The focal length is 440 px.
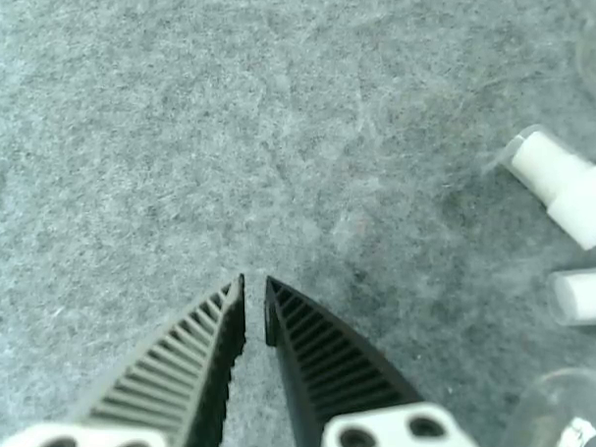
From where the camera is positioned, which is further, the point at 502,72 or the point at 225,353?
the point at 502,72

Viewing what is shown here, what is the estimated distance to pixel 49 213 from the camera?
0.17 metres

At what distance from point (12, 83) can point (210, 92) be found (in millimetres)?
85

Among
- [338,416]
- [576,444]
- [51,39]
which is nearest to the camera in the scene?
[338,416]

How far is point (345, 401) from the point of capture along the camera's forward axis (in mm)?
82

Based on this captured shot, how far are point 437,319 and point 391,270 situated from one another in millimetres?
21

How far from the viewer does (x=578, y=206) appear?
13.0cm

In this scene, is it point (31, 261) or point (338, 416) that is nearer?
point (338, 416)

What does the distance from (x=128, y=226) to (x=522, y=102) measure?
0.474 feet

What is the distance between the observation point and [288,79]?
0.546 ft

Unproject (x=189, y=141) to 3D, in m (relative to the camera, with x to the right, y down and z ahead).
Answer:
(-0.040, -0.030, 0.165)

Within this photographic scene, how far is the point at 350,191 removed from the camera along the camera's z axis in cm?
15.3

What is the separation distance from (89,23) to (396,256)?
0.510ft

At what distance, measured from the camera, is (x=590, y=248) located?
0.441 ft

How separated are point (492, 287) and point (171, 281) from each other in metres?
0.10

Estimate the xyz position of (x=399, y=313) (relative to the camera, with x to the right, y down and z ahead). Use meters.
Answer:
(0.032, 0.029, 0.141)

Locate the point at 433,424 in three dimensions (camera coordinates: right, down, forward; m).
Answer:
(0.023, 0.034, 0.075)

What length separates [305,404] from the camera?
83mm

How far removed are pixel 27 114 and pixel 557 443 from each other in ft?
0.71

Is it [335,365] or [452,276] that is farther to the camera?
[452,276]

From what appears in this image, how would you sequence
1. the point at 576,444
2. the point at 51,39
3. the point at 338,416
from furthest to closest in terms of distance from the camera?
1. the point at 51,39
2. the point at 576,444
3. the point at 338,416

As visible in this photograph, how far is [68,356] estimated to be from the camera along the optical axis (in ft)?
0.49

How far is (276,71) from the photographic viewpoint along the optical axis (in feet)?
0.55
